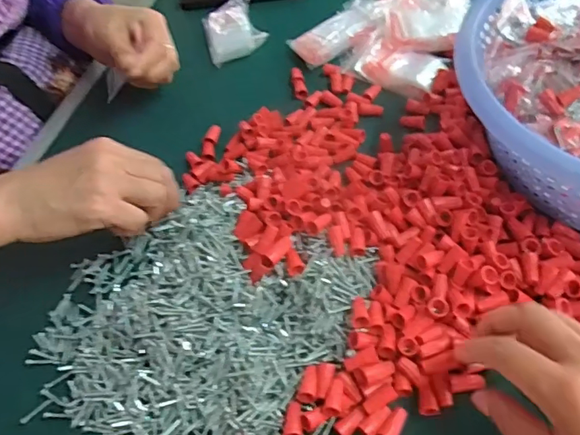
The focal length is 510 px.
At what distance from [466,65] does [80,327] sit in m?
0.351

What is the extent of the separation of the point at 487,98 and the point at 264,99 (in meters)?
0.307

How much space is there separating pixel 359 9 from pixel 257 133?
0.209m

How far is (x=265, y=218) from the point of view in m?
0.390

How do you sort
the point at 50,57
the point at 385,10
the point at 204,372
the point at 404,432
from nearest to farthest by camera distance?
the point at 404,432, the point at 204,372, the point at 385,10, the point at 50,57

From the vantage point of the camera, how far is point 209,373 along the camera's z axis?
349 mm

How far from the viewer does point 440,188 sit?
379 mm

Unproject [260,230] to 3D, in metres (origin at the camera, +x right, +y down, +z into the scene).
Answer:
(-0.021, 0.009, 0.387)

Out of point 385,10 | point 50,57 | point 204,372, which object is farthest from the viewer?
point 50,57

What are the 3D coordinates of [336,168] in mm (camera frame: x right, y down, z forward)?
(42, -43, 445)

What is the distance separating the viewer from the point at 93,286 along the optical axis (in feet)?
1.396

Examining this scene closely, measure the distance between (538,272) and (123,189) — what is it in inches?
11.97

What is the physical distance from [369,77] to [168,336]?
311mm

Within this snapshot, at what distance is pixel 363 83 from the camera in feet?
1.659

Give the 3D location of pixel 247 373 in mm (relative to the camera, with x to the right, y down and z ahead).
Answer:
(-27, 102, 340)

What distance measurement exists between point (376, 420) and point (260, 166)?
22.6cm

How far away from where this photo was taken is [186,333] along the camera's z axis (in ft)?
1.210

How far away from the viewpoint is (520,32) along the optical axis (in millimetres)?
394

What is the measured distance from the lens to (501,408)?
276 mm

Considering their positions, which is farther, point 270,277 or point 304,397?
point 270,277

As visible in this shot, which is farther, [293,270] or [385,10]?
[385,10]

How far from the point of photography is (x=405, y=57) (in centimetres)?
49.5

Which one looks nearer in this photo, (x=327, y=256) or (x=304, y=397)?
(x=304, y=397)
